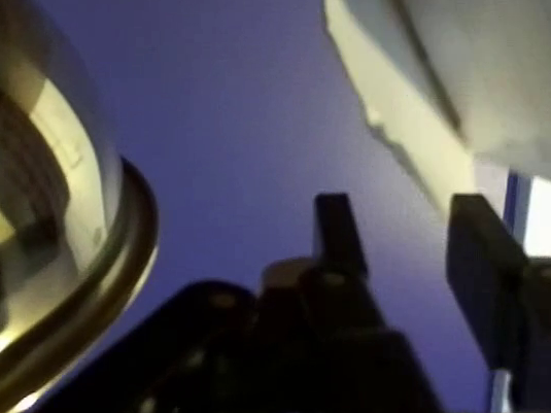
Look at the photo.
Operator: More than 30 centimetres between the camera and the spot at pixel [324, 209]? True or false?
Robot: false
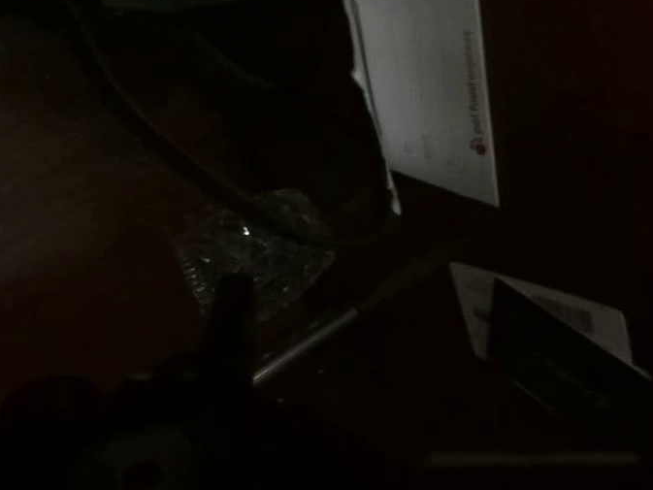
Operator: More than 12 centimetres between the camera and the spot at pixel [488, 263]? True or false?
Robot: true
